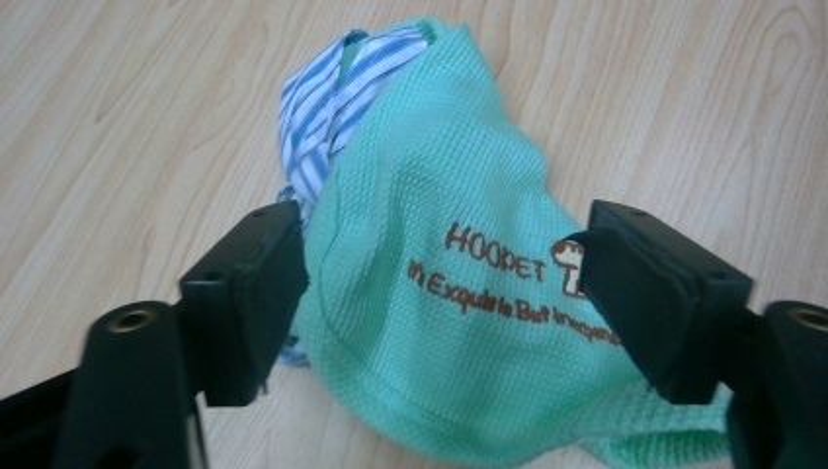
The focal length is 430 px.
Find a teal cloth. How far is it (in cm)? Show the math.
Position in the image: (491, 385)
Endpoints: (341, 399), (550, 252)
Size in pixels = √((550 − 341)² + (399 − 252)²) = 256 px
True size ≈ 9.4 cm
Depth = focal length × true size / size in pixels = 430 × 9.4 / 256 = 15.8 cm
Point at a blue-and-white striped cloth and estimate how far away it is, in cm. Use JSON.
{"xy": [332, 90], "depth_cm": 18.1}
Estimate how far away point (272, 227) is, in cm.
8.9
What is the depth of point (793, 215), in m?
0.165
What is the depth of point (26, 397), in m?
0.060
